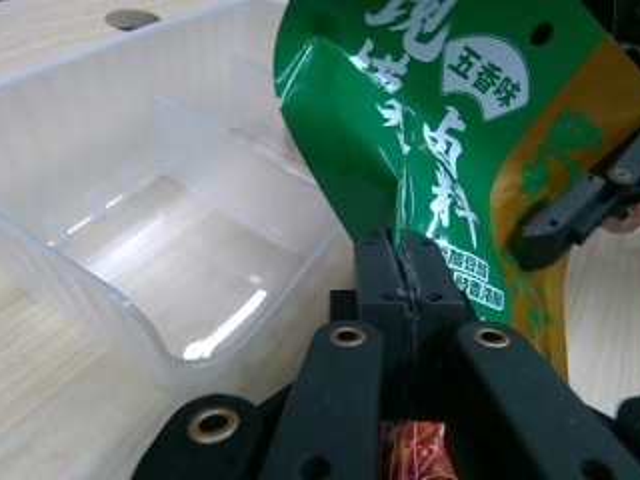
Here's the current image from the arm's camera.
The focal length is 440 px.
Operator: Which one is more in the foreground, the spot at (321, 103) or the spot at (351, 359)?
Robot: The spot at (351, 359)
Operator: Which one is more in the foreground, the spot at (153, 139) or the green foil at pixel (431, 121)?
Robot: The green foil at pixel (431, 121)
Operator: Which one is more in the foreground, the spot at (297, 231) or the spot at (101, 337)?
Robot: The spot at (101, 337)
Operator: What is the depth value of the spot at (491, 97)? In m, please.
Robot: 0.158 m
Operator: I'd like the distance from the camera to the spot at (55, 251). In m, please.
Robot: 0.148 m
